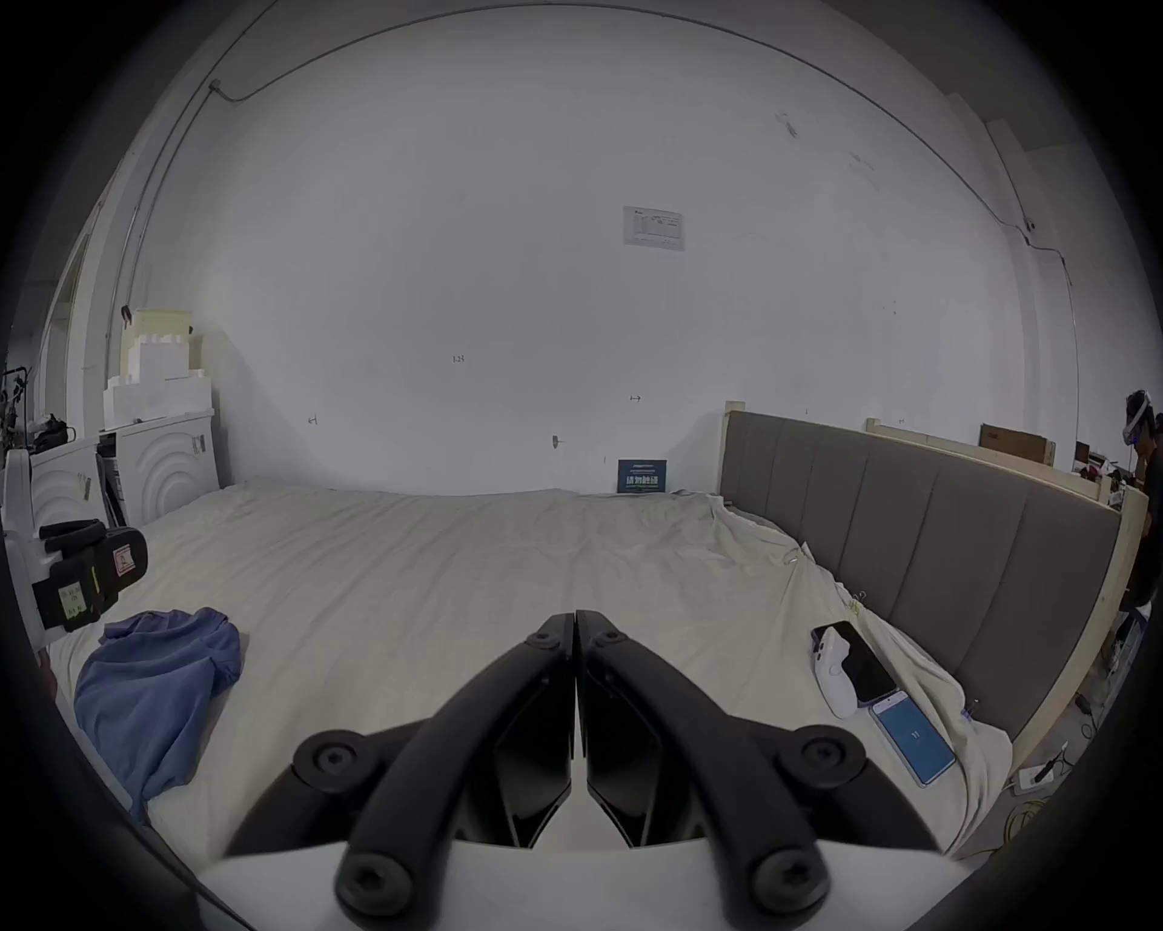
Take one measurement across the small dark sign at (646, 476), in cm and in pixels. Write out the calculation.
True size ≈ 17.5 cm
Edges: (618, 476), (665, 477)
Apparent size = √((665 − 618)² + (477 − 476)²) = 47 px
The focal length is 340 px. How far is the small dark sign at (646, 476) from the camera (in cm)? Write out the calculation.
Depth = focal length × true size / apparent size = 340 × 17.5 / 47 = 126.6 cm
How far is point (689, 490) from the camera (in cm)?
124.3
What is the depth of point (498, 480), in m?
1.189
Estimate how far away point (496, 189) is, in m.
0.954
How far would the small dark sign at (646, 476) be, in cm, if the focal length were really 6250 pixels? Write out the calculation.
Depth = focal length × true size / apparent size = 6250 × 17.5 / 47 = 2327.1 cm
